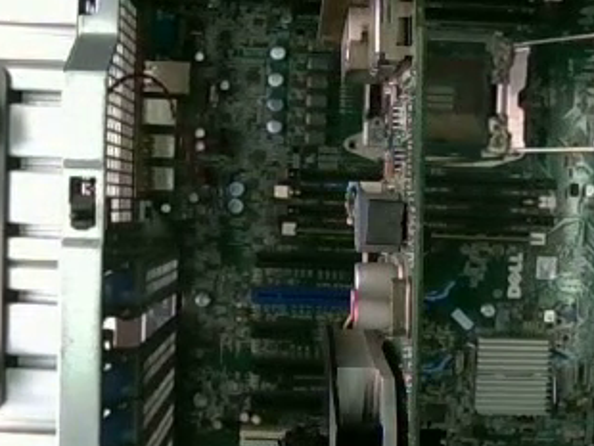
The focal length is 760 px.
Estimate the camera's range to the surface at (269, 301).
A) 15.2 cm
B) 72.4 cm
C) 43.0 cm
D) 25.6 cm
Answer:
C) 43.0 cm
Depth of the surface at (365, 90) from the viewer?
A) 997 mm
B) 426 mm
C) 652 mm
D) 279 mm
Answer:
B) 426 mm
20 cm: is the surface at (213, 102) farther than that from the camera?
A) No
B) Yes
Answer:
B) Yes
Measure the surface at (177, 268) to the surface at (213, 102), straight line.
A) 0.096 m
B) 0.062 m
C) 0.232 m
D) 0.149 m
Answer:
A) 0.096 m
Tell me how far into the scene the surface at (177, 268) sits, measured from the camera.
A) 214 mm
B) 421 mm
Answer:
B) 421 mm
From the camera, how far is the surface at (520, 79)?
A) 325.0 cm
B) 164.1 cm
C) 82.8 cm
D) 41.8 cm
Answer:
D) 41.8 cm
